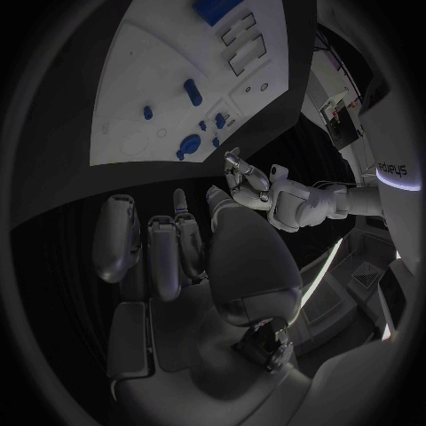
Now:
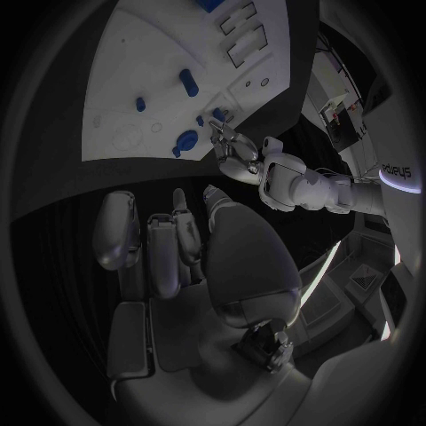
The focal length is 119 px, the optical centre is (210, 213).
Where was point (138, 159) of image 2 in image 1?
[143, 163]
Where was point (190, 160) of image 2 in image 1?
[193, 162]
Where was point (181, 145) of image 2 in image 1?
[185, 149]
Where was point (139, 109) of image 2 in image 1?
[147, 117]
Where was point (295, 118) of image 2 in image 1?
[295, 118]
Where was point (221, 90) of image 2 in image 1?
[223, 97]
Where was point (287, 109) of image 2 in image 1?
[286, 110]
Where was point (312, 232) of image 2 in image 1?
[314, 230]
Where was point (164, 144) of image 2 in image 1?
[168, 148]
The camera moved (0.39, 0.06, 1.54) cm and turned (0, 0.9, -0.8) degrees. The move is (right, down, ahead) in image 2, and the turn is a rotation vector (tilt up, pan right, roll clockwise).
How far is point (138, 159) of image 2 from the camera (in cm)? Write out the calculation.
Same point in image 1: (143, 163)
Lens distortion: too large to triangulate
Estimated depth ≈ 26.0 cm
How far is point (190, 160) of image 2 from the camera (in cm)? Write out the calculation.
Same point in image 1: (193, 162)
Lens distortion: too large to triangulate
Estimated depth ≈ 42.6 cm
